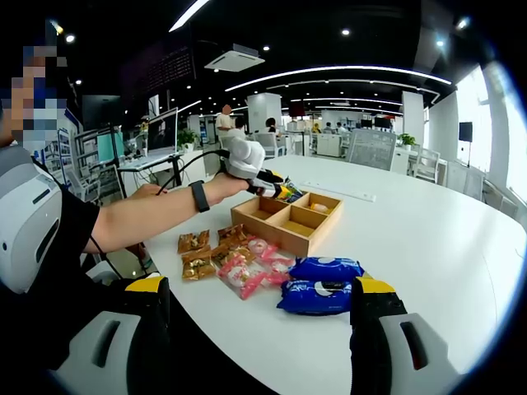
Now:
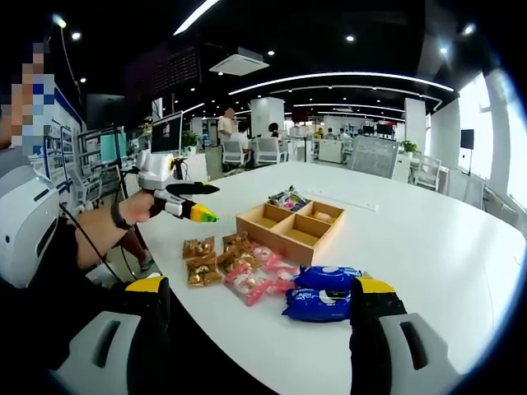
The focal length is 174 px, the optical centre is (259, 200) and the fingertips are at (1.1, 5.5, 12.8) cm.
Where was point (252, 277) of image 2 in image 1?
[246, 269]
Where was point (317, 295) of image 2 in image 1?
[312, 286]
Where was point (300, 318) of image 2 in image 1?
[296, 311]
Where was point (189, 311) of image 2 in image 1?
[185, 307]
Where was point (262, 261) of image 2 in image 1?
[257, 253]
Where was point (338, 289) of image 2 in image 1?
[334, 280]
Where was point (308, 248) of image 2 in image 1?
[303, 239]
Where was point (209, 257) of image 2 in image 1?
[204, 250]
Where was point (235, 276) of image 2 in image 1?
[230, 268]
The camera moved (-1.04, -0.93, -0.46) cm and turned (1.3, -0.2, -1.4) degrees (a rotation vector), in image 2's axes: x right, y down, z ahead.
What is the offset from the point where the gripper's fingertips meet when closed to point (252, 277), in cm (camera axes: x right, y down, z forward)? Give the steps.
Same point in image 1: (246, 269)
Lens distortion: small
Without the rotation = (246, 269) rotated by (-1.3, 0.2, 1.4) degrees = (245, 273)
Shift in x = 245 - 252 = -7 px, too small to triangulate
Depth by eye: about 25.6 cm
Right of the camera: about -1.2 cm
Down from the camera: about 12.1 cm
From the fingertips = (right, down, depth) - fingertips = (-1.2, 12.1, 25.6) - (1.1, 5.5, 12.8) = (-2.3, 6.6, 12.8) cm
Would the fingertips close on that exact spot? no
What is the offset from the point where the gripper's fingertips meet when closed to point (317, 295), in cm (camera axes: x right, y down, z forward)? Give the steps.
Same point in image 1: (312, 286)
Lens distortion: too large to triangulate
Depth by eye: about 19.6 cm
Right of the camera: about 7.6 cm
Down from the camera: about 12.5 cm
From the fingertips = (right, down, depth) - fingertips = (7.6, 12.5, 19.6) - (1.1, 5.5, 12.8) = (6.5, 7.0, 6.8) cm
Would the fingertips close on that exact spot? no
